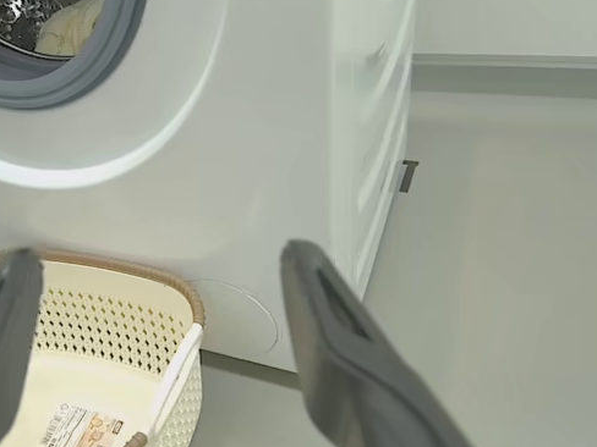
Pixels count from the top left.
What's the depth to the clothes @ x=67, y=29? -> Looks like 62cm.
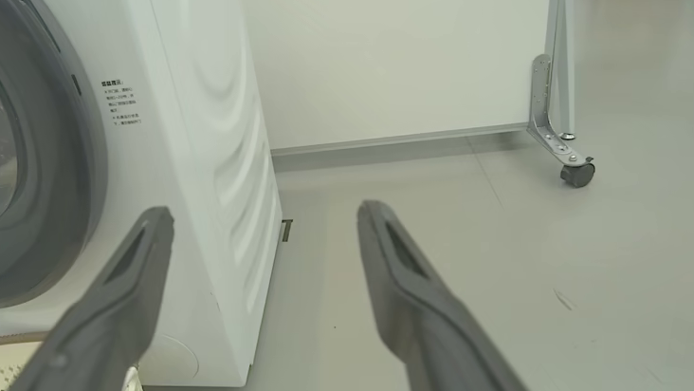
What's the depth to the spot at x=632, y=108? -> Looks like 132cm.
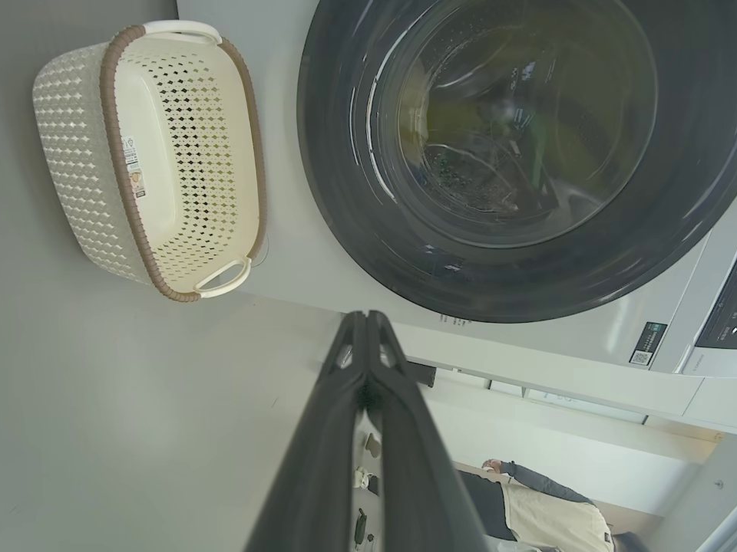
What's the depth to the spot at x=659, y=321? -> Looks like 46cm.
